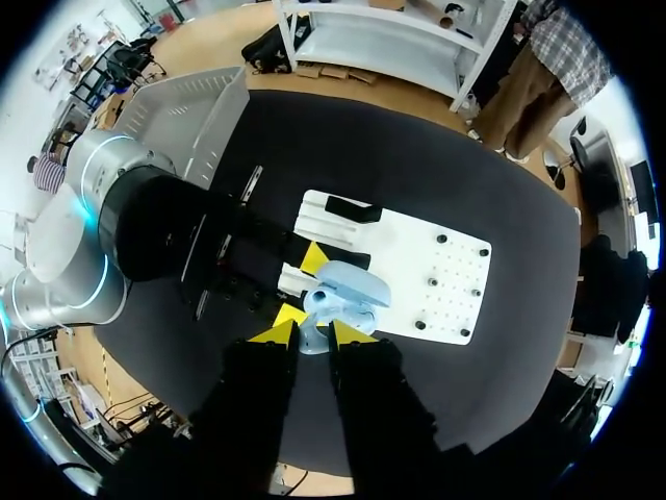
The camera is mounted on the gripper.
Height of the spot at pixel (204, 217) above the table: 6.2 in
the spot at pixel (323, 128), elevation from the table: 0.0 in
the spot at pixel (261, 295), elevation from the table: 5.6 in
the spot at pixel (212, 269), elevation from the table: 5.9 in
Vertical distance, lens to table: 11.3 in
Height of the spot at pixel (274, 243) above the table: 5.7 in
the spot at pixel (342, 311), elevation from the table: 5.9 in
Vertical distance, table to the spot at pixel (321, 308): 5.9 in
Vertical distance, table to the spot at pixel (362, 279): 6.4 in
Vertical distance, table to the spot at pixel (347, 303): 5.9 in
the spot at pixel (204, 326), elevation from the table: 0.0 in
